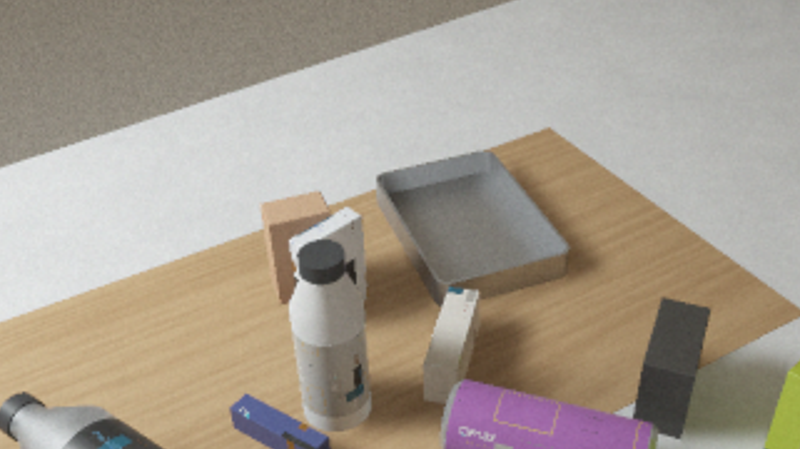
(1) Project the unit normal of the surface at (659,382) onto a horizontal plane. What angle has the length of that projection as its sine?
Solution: around 89°
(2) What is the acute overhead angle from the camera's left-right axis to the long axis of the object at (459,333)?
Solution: around 75°
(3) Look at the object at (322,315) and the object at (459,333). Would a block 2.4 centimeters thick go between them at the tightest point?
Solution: yes
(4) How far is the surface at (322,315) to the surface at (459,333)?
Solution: around 12.5 centimeters
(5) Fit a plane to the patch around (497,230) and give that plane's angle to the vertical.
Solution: around 90°
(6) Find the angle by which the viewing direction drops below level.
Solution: around 37°
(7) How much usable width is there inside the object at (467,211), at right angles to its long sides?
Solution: around 11.2 centimeters
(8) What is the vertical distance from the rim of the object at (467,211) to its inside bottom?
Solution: around 2.3 centimeters
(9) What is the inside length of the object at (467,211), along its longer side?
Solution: around 16.3 centimeters
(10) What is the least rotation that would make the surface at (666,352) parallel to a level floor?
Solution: around 1°
